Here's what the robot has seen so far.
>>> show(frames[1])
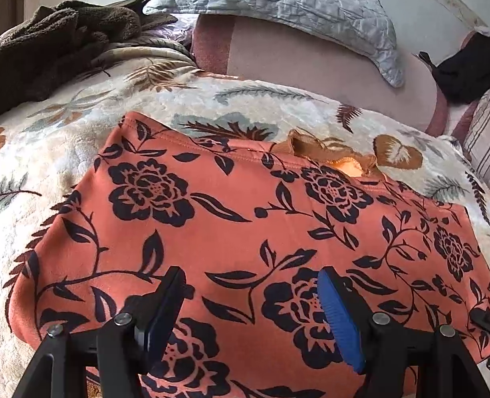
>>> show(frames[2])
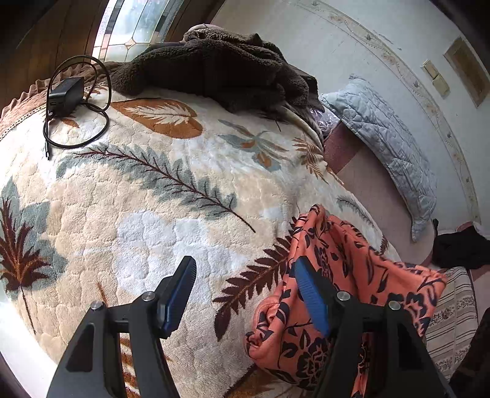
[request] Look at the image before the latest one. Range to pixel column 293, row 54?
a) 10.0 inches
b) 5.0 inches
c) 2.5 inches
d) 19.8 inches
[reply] d
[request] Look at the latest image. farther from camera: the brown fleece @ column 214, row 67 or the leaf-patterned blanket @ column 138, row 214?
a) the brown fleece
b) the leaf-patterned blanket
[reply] a
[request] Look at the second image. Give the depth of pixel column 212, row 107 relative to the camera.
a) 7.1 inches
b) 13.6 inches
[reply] b
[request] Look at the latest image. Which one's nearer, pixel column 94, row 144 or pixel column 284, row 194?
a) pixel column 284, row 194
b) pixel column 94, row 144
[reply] b
